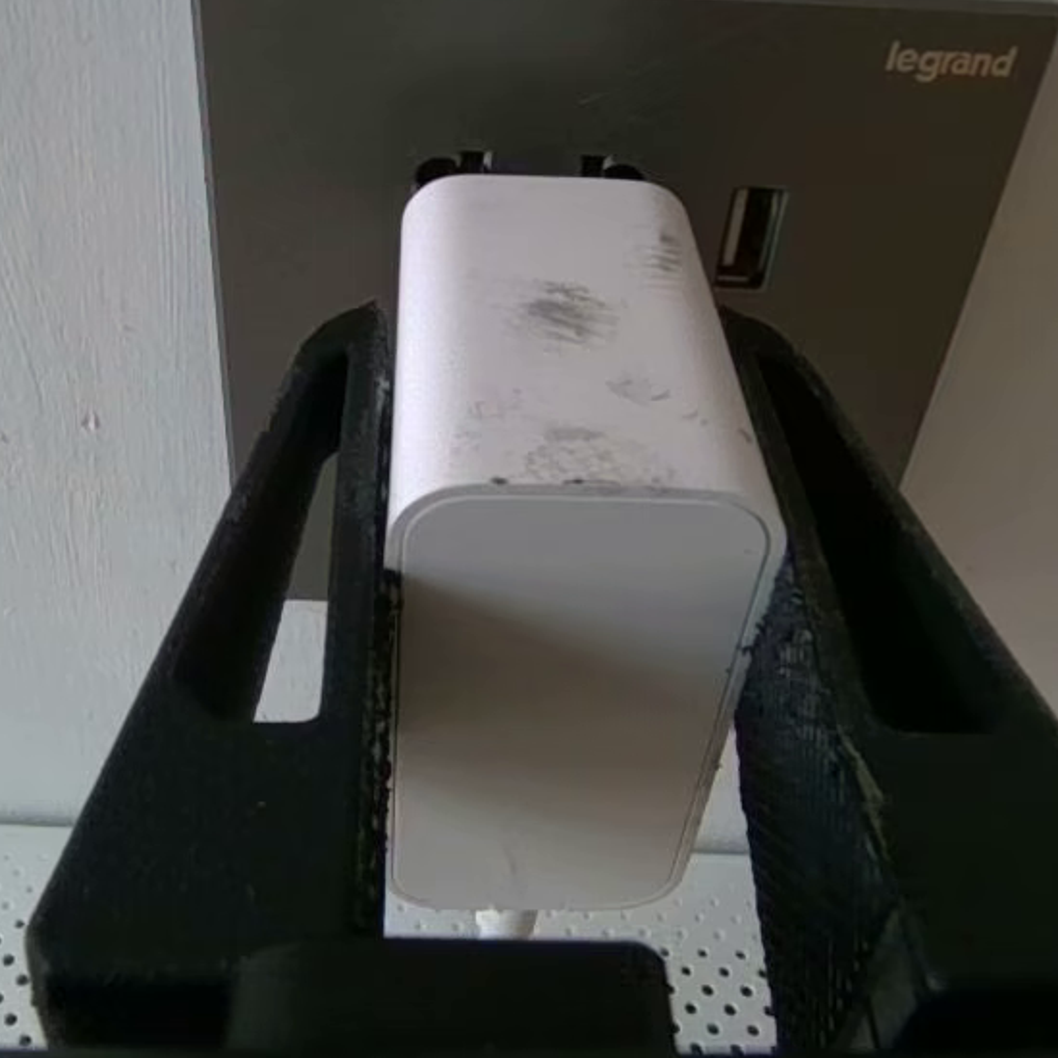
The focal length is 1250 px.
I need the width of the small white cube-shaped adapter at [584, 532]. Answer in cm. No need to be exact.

About 3 cm across.

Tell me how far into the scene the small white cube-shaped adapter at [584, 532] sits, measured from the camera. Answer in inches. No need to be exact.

I'd estimate 4 in.

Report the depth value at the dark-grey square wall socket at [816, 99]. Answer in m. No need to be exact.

0.12 m.

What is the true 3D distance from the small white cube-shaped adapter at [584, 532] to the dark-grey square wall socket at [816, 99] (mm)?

Roughly 58 mm in a straight line.

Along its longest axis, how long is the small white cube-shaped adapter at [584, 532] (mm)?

It's about 69 mm long.

